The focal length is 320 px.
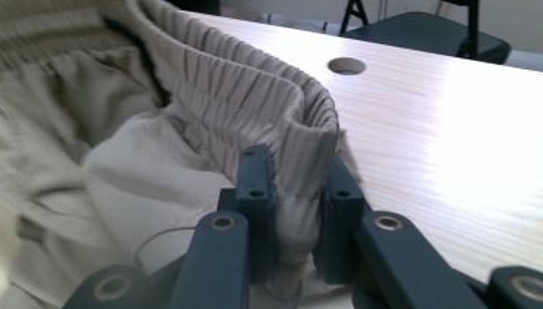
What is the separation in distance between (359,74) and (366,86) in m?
0.03

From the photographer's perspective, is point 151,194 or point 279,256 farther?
point 151,194

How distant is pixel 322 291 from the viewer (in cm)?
20.6

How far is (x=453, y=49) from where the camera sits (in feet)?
3.08

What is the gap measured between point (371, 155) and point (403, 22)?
987 mm

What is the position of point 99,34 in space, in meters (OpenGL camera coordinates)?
(-0.117, 0.082, -0.212)

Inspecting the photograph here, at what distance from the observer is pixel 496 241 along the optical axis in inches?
9.09

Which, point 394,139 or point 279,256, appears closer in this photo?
point 279,256

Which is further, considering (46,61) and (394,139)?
(394,139)

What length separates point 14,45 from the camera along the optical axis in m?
0.21

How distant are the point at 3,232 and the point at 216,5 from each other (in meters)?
1.47

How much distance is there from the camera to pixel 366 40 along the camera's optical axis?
3.355 feet

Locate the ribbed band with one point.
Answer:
(300, 158)

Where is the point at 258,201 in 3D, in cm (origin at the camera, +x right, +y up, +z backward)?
(-0.3, -1.1, -7.4)

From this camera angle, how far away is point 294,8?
1683 mm

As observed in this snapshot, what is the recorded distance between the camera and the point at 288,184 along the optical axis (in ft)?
0.27

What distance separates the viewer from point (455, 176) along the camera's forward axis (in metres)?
0.28
